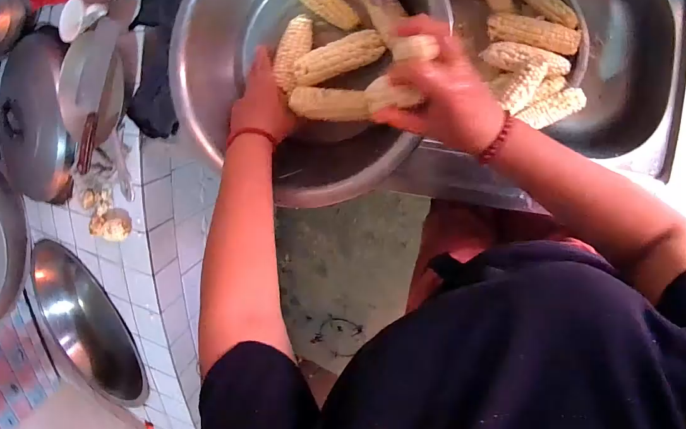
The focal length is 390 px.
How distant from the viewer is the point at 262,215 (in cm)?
41.7

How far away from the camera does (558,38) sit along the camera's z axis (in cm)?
48.3

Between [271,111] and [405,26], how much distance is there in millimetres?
227

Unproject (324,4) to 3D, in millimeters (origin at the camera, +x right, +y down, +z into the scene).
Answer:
(-35, -279, 470)

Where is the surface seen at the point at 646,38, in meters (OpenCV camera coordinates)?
(0.501, -0.297, 0.458)

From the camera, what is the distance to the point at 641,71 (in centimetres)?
48.5

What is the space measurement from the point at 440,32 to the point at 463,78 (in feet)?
0.155

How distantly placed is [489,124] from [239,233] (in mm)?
270

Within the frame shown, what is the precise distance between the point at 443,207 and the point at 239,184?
0.654 meters

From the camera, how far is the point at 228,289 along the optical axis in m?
0.364

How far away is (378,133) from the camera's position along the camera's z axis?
641mm

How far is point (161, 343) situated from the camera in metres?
0.838

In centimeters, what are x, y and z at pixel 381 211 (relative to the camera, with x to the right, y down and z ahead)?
(14.3, -1.2, 143.3)

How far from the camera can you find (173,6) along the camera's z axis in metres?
0.541

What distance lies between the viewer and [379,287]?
58.00 inches

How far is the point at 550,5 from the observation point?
0.482 metres

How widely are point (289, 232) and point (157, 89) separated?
91.5 centimetres
